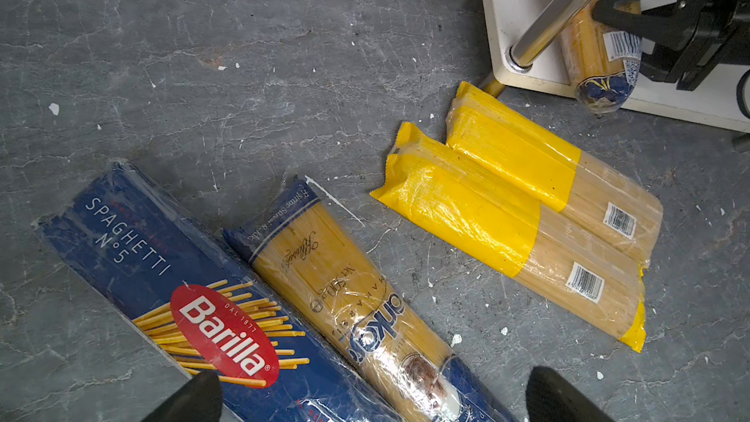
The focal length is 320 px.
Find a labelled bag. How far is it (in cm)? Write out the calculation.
Location: (438, 188)
Opposite edges: (387, 158), (644, 311)
Size in pixels = sqrt((644 - 387)^2 + (311 - 158)^2) = 299 px
True size: about 29.6 cm
Depth = focal length * true size / size in pixels = 320 * 29.6 / 299 = 31.7 cm
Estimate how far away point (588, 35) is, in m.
0.295
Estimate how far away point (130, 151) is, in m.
0.257
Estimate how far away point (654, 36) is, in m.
0.266
